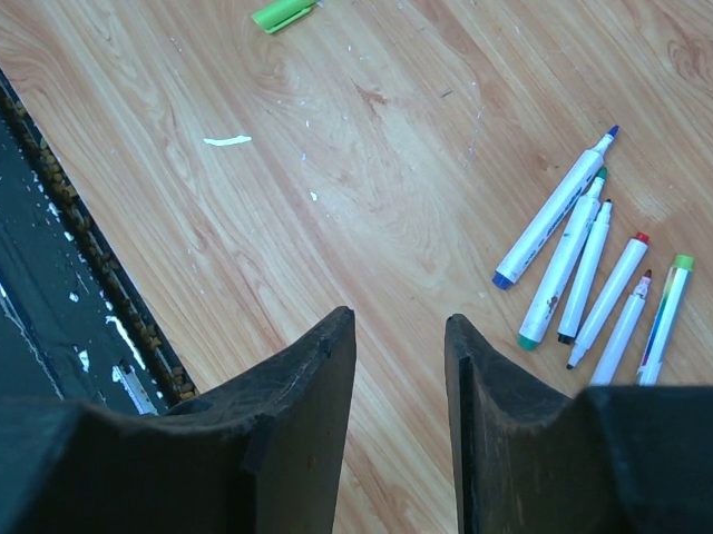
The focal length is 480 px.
fingertips → the green cap located at x=683, y=260 - 19 centimetres
